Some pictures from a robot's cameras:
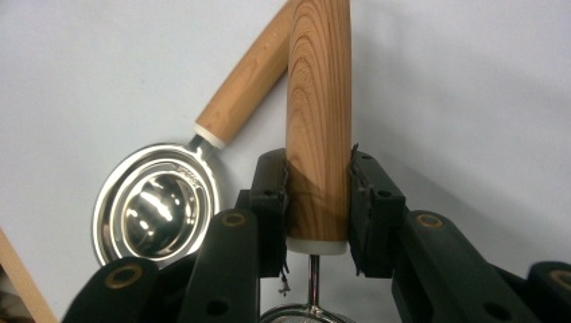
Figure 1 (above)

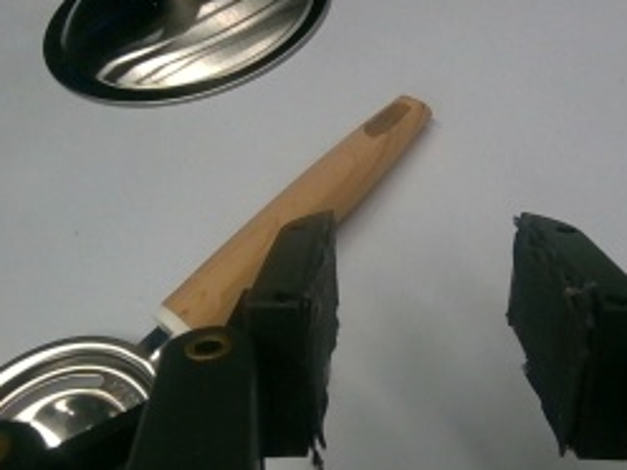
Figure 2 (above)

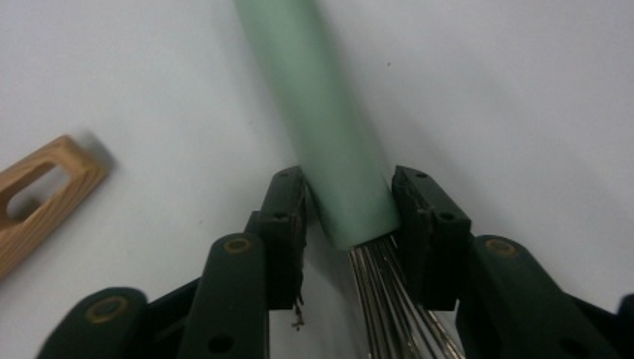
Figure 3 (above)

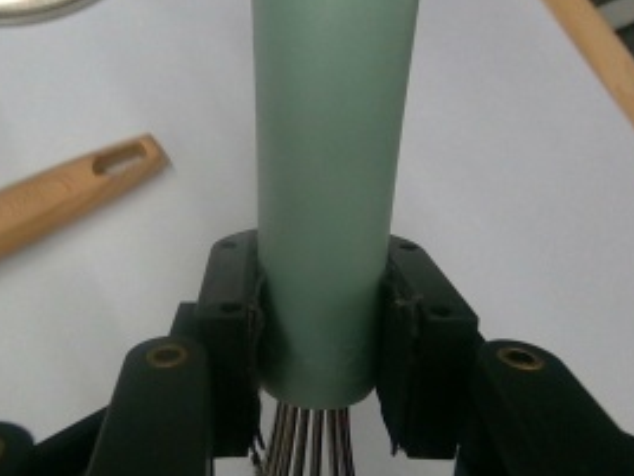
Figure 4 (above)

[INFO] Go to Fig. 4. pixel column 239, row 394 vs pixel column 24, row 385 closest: pixel column 239, row 394
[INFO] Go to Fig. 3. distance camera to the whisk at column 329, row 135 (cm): 8.5
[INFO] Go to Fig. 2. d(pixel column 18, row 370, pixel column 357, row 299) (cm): 10.3
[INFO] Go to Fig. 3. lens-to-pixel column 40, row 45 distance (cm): 10.9
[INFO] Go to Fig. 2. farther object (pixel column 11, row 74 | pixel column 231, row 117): pixel column 11, row 74
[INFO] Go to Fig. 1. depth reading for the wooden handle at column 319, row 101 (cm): 9.7
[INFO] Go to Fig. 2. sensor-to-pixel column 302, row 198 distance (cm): 18.3
